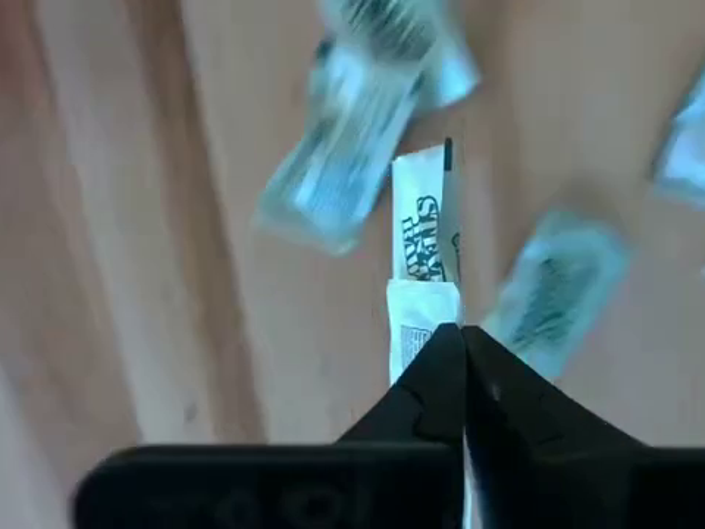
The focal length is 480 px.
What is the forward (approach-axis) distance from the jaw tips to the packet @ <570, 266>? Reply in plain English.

The axial distance from the jaws to the packet @ <570, 266> is 5.5 centimeters.

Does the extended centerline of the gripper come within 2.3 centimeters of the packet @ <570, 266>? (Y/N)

N

